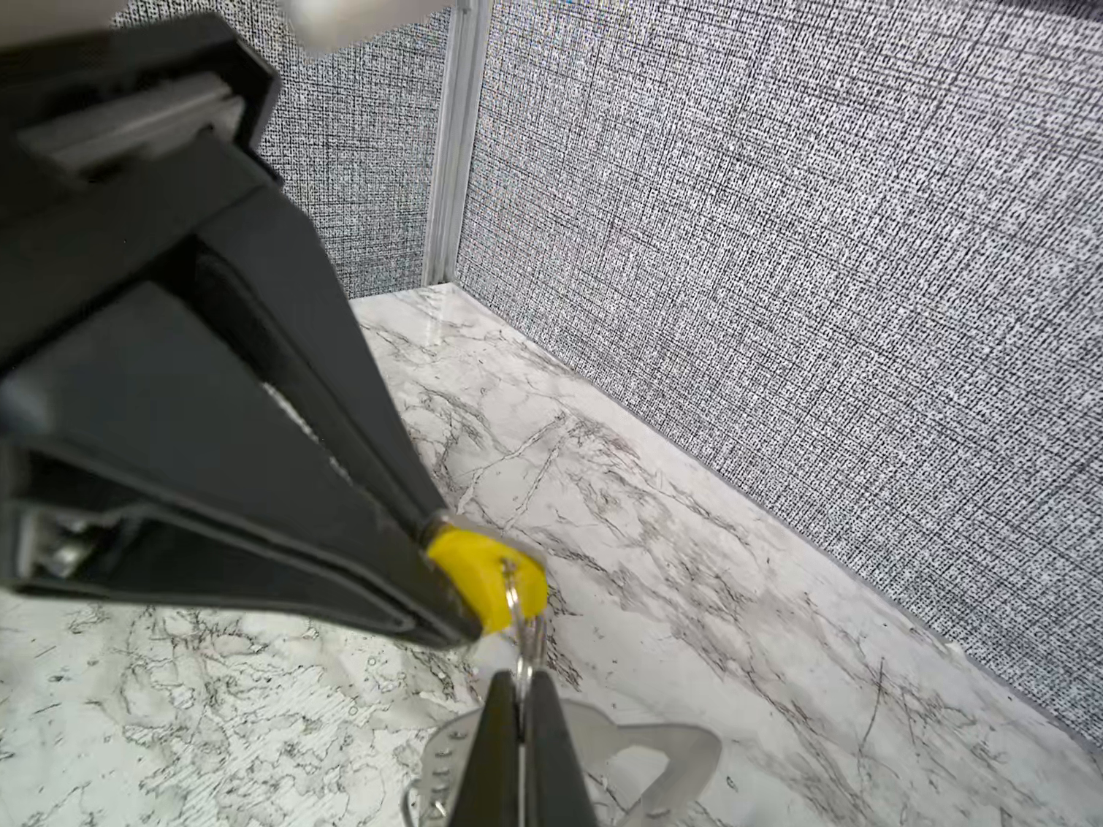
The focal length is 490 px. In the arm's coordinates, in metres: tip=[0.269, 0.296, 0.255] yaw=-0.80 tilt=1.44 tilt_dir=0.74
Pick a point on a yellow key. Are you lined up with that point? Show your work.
Yellow key: at (491, 578)
Going straight down, the gripper lands: below the image
Gap right in the image ≈ -0.009 m
Gap up in the image ≈ 0.009 m
Image right, in the arm's axes = (cos(yaw), sin(yaw)) = (cos(-0.80), sin(-0.80)) = (0.697, -0.717)
Image up, in the arm's axes = (-sin(yaw), cos(yaw)) = (0.717, 0.697)
Move = gap right * image right + gap up * image up = -0.009 * (0.697, -0.717) + 0.009 * (0.717, 0.697) = (0.000, 0.013) m
New position = tip + move = (0.269, 0.296) + (0.000, 0.013) = (0.269, 0.309) m
Length of the move = sqrt(0.000^2 + 0.013^2) = 0.013 m
Lined up (within 0.02 m)? 0.013 < 0.02, so yes
